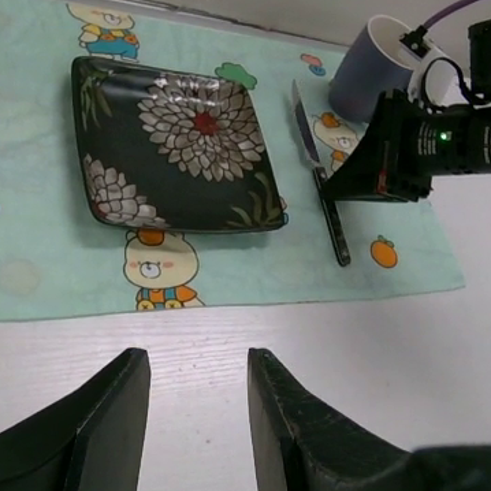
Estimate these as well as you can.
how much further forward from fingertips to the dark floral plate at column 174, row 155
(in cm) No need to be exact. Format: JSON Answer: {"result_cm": 36}
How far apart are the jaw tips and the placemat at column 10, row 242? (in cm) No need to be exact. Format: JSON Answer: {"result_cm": 33}
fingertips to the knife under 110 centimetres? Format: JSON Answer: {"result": true}
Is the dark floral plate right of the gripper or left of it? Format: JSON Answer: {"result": "left"}
